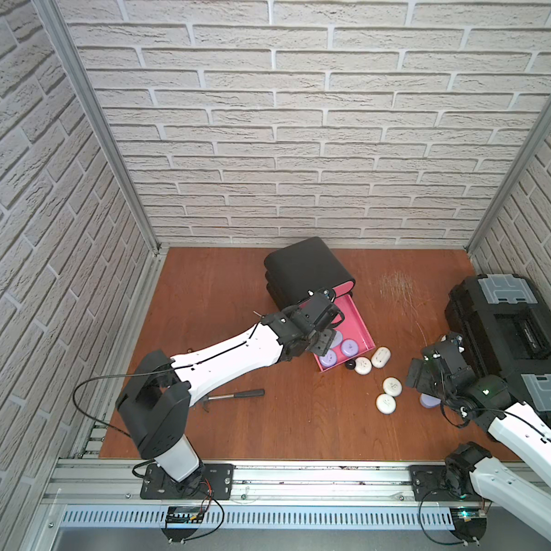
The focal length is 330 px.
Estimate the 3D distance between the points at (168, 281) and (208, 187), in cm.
34.4
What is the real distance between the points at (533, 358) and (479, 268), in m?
0.523
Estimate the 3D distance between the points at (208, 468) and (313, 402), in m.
0.293
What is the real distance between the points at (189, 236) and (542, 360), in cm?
114.0
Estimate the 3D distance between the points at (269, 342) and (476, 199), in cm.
92.4
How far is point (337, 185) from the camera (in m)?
1.078
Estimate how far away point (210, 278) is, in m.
1.160
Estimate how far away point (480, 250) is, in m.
1.232
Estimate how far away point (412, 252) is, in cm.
122.9
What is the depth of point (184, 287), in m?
1.109
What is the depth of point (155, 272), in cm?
117.5
